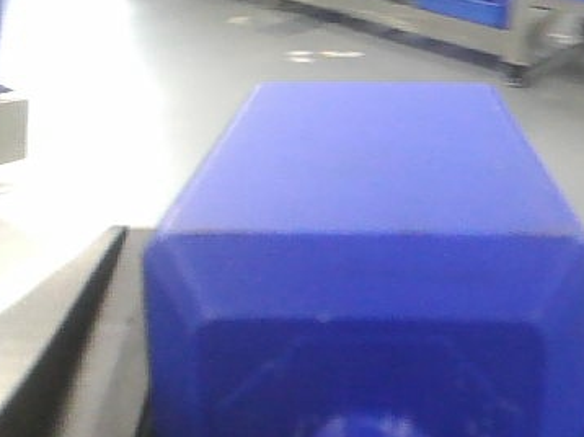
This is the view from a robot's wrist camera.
As for the spot at 253,191 and the spot at 379,111, the farther away is the spot at 379,111.
Looking at the spot at 149,318 and the spot at 477,110, the camera sits closer to the spot at 149,318.
Measured from the camera, the squat blue block @ 374,155 is 0.101 m away.
The photo places the spot at 225,163 at a depth of 0.101 m.
Seen from the camera, the spot at 31,318 lies at a depth of 0.097 m.
The camera sees the spot at 307,426 at a depth of 0.081 m.
Measured point to point, the spot at 379,111 and the squat blue block @ 374,155 are 0.018 m apart.
